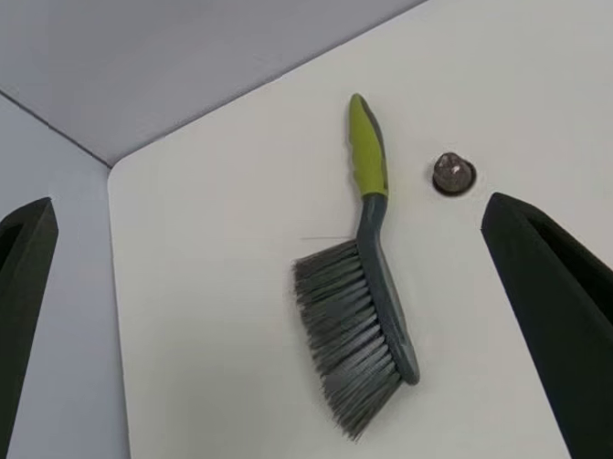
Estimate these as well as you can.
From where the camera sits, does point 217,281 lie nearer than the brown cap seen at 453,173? no
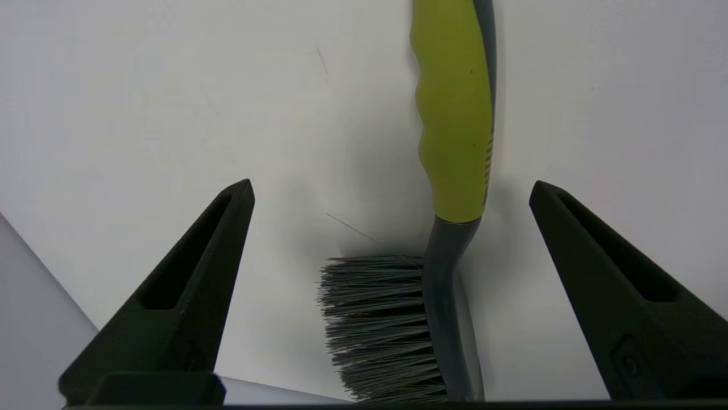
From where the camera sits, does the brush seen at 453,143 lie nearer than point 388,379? yes
